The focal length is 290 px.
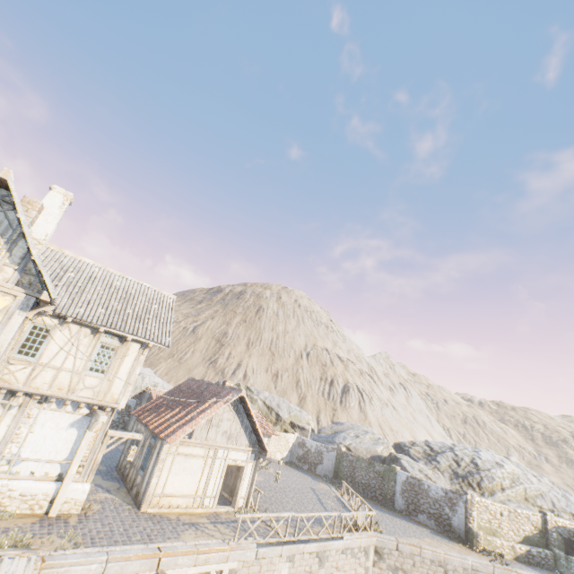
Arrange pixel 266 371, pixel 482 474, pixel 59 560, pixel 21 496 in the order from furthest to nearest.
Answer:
pixel 266 371 → pixel 482 474 → pixel 21 496 → pixel 59 560

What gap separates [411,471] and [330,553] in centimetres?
1572

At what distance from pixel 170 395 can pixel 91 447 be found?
7483 millimetres

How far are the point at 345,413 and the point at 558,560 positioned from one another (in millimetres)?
38196

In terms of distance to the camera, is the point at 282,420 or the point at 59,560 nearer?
the point at 59,560

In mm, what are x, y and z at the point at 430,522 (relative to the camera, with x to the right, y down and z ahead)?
(11230, 18367, 22391)

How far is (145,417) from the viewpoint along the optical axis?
17359mm

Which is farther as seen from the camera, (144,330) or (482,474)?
(482,474)

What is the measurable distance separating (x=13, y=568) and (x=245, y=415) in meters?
10.3

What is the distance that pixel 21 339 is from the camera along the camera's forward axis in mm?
10875

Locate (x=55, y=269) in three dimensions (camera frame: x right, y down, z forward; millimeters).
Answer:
(-10325, -779, 12781)

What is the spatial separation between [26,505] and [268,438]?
20334mm

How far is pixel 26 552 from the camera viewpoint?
27.3 feet

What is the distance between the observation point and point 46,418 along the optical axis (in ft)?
37.6

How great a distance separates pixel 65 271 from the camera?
13.1m

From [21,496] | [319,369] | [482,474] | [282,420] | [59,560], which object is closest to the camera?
[59,560]

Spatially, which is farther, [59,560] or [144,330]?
[144,330]

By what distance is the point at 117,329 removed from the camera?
12.6 metres

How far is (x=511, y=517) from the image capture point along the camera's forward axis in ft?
69.9

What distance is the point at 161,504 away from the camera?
13477 mm

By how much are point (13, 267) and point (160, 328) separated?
21.4ft

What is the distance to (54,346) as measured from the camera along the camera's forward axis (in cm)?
1149

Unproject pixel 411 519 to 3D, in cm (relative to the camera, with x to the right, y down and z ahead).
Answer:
(990, 1855, 2288)
